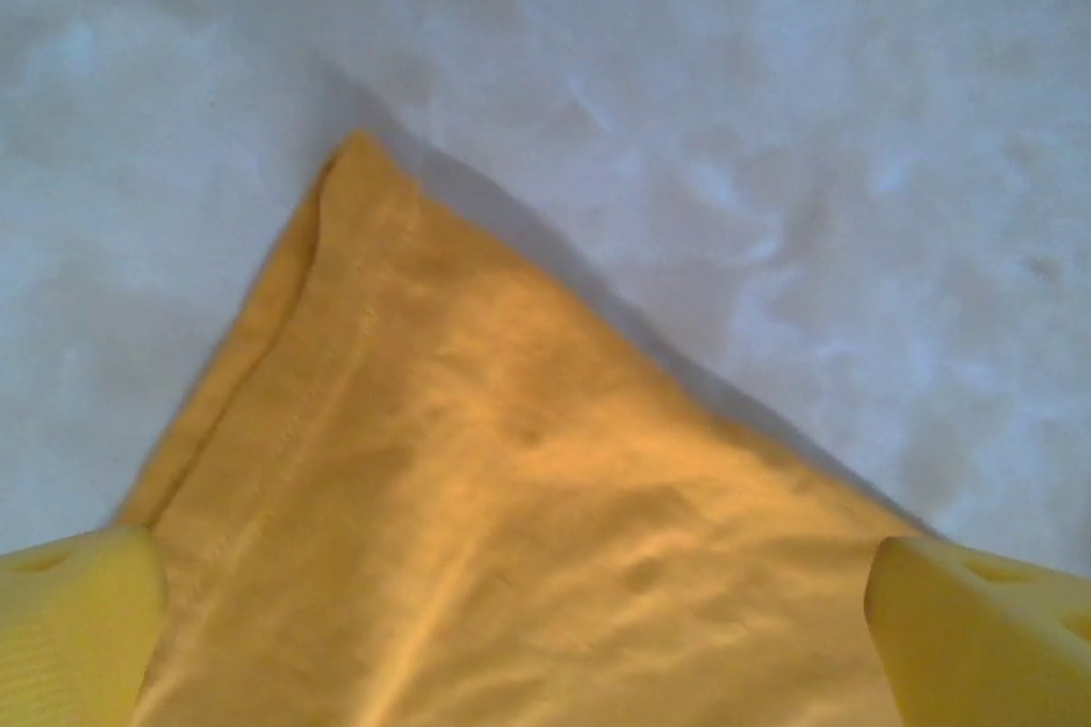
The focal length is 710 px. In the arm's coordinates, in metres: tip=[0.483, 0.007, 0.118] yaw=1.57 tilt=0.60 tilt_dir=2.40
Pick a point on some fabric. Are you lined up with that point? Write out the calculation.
Fabric: at (522, 506)
Going straight down, the gripper lands at: (354, 435)
Gap right in the image ≈ 0.049 m
Gap up in the image ≈ -0.024 m
Image right, in the arm's axes = (cos(yaw), sin(yaw)) = (cos(1.57), sin(1.57)) = (0.001, 1.000)
Image up, in the arm's axes = (-sin(yaw), cos(yaw)) = (-1.000, 0.001)
Move = gap right × image right + gap up × image up = 0.049 × (0.001, 1.000) + (-0.024) × (-1.000, 0.001) = (0.024, 0.049) m
New position = tip + move = (0.483, 0.007) + (0.024, 0.049) = (0.507, 0.056) m
Length of the move = √(0.024² + 0.049²) = 0.055 m
Lined up (within 0.02 m)? 0.055 ≥ 0.02, so no
